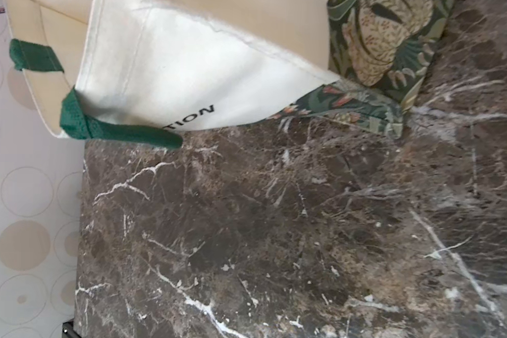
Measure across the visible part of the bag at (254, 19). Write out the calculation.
Physical span ≈ 37.4 cm
Endpoints: (8, 19), (446, 19)
Span in the image = 446 - 8 = 438 px
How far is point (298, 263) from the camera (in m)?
0.340
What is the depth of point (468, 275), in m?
0.238
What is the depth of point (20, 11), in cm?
33.0
